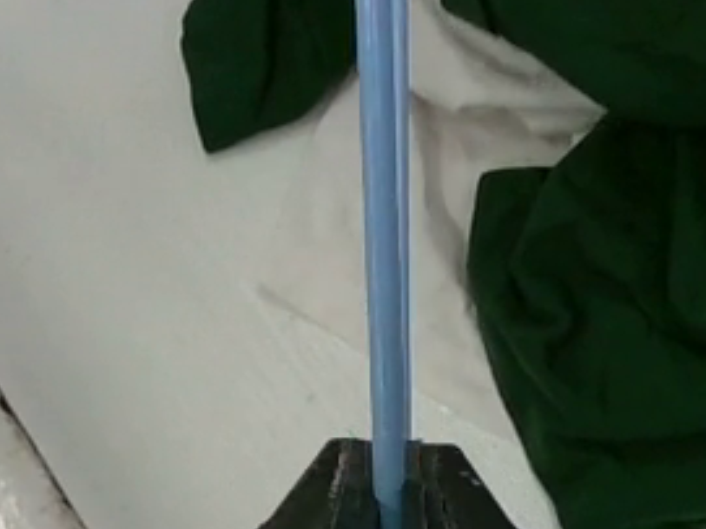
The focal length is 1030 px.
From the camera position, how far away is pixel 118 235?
1.529ft

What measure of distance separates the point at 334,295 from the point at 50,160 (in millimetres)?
159

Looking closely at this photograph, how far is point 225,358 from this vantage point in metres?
0.434

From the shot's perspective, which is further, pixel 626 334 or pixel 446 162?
pixel 446 162

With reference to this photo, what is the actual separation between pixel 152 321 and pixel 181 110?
101mm

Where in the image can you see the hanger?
[381,89]

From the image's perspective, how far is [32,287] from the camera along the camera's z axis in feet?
1.534

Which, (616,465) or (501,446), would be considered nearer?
(616,465)

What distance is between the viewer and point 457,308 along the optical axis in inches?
16.23

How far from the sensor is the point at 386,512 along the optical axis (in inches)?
4.53

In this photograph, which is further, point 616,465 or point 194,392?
point 194,392

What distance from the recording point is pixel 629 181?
14.66 inches

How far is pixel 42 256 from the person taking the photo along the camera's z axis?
472 millimetres

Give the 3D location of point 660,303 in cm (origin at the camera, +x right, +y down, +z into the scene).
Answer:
(10.8, 1.4, 35.7)

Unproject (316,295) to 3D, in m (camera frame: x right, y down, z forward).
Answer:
(-0.015, 0.013, 0.430)

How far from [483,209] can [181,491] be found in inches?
6.60

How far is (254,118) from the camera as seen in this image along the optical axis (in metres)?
0.460

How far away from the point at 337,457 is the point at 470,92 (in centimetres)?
28.9
